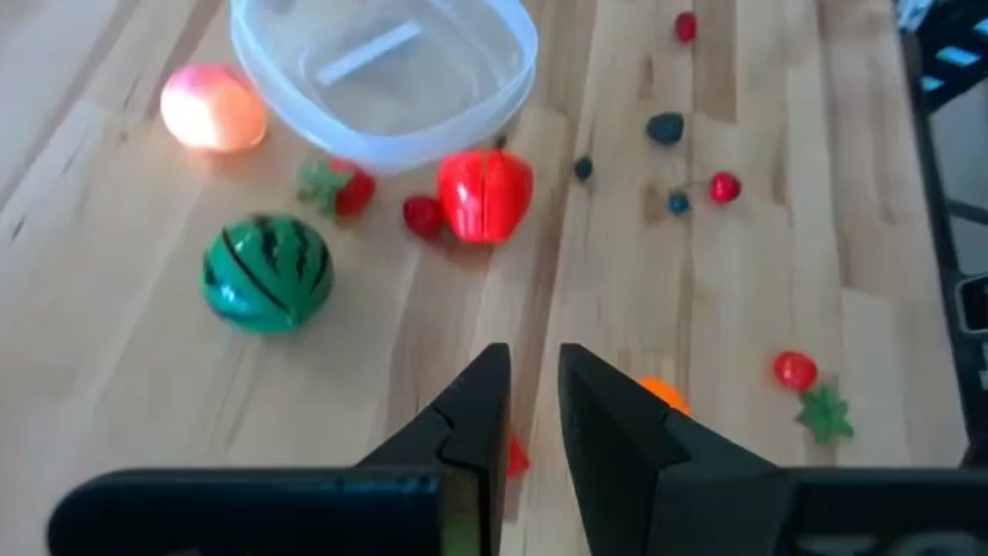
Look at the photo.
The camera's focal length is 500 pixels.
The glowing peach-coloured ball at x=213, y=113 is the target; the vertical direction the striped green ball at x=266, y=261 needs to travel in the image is up.
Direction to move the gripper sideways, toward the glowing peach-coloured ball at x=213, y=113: left.
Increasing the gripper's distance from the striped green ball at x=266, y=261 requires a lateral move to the right.
